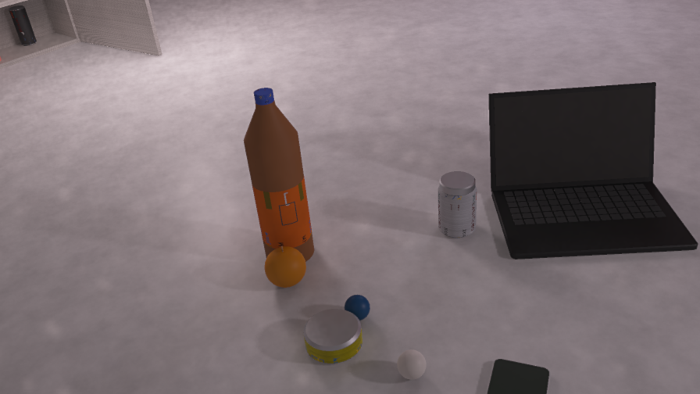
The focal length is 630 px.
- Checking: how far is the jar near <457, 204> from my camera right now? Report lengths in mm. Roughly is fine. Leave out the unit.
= 1093
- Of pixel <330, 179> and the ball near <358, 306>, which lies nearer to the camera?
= ball near <358, 306>
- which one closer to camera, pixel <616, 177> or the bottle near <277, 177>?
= bottle near <277, 177>
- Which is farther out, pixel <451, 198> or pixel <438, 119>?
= pixel <438, 119>
